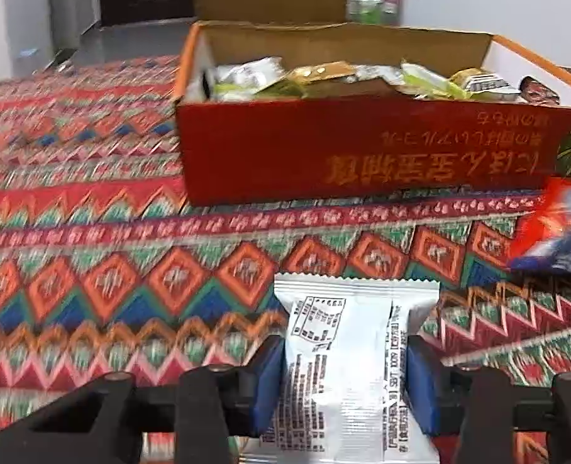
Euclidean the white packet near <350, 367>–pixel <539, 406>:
2.1 inches.
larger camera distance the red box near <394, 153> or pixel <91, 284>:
The red box near <394, 153>.
